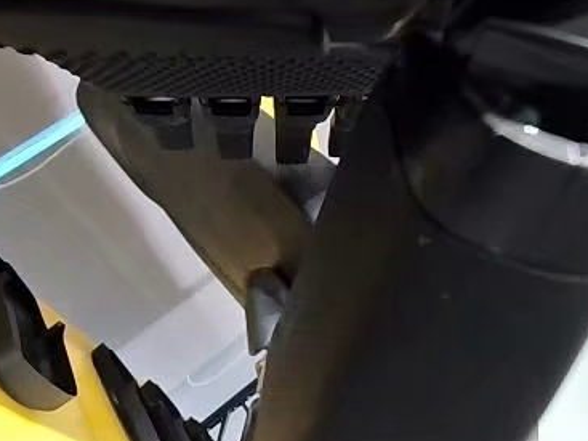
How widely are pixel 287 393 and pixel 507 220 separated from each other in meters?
0.05

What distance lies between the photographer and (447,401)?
0.230 feet

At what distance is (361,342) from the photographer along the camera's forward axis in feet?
0.24

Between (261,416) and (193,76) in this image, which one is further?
(261,416)

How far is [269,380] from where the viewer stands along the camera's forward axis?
9.3 cm

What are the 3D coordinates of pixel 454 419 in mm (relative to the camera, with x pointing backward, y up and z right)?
(-71, -28, 22)

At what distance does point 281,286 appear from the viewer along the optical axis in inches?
7.82

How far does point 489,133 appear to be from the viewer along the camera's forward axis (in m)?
0.06

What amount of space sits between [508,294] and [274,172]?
0.414 ft

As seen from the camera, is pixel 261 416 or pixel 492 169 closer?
pixel 492 169

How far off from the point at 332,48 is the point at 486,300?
37 mm

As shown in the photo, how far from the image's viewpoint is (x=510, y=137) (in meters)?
0.05

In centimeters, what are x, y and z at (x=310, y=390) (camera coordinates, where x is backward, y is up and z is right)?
(-8.0, -2.7, 0.2)

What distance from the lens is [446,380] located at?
6.9cm

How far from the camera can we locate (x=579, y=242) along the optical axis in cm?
5.8

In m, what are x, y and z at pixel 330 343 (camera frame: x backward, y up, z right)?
(-0.075, -0.019, 0.005)

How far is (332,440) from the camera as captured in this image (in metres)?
0.08

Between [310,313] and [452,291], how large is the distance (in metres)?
0.02

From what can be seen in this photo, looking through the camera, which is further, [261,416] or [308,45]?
[261,416]
